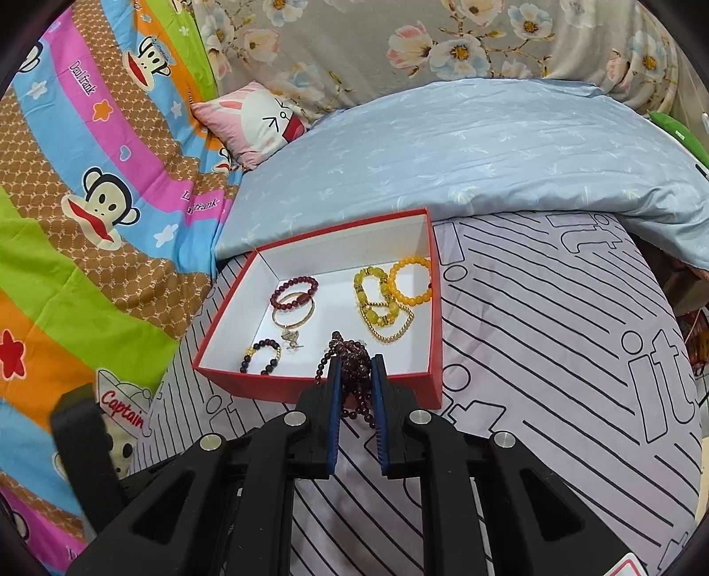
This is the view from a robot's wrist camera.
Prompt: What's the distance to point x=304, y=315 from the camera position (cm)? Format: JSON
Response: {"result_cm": 32.1}

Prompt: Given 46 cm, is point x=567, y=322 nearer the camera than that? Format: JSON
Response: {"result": true}

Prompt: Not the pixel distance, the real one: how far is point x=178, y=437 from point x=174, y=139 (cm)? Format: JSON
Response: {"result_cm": 77.6}

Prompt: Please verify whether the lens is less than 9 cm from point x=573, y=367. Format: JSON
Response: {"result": false}

